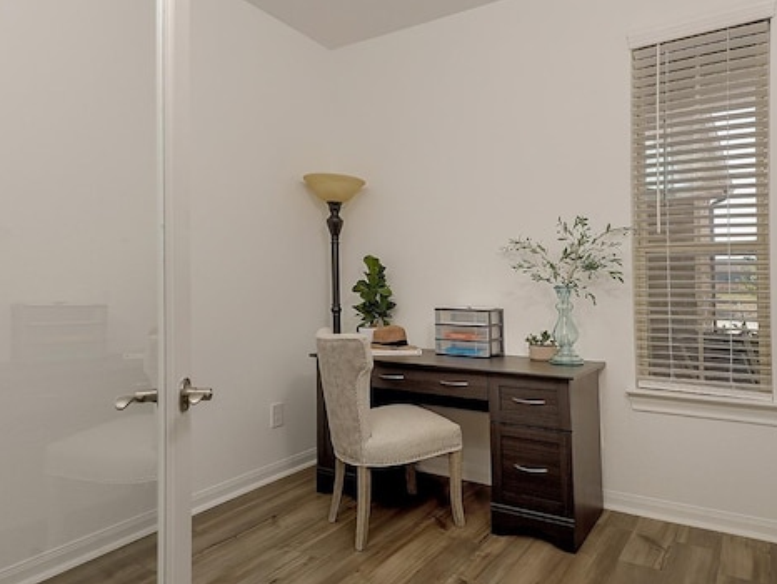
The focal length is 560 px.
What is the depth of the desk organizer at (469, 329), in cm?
310.2
